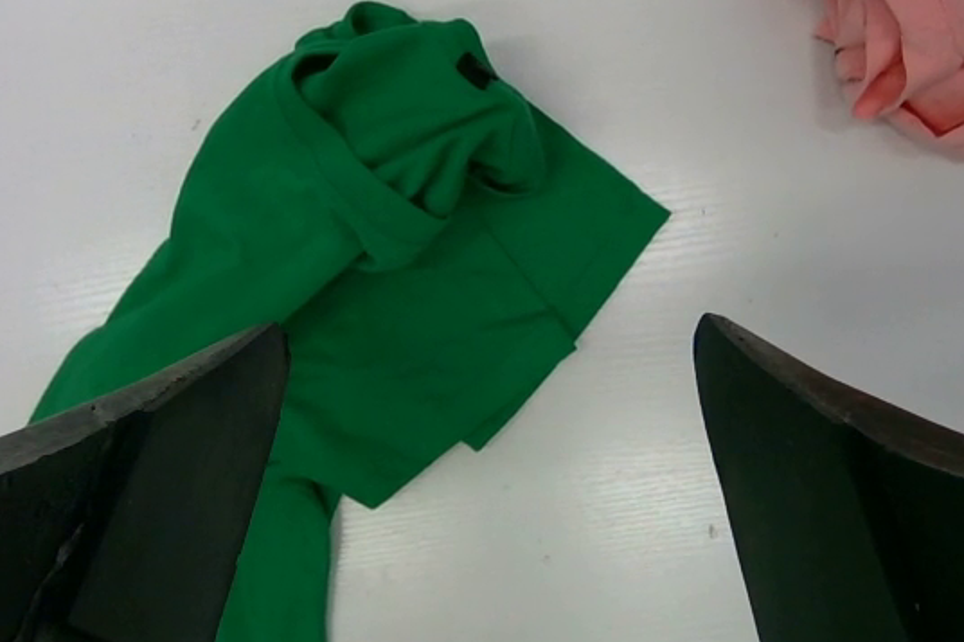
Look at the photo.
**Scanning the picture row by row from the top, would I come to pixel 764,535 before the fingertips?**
No

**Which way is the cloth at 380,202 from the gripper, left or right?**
Left

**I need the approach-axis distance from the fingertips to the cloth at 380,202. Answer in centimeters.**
14.7cm

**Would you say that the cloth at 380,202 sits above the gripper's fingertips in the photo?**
Yes

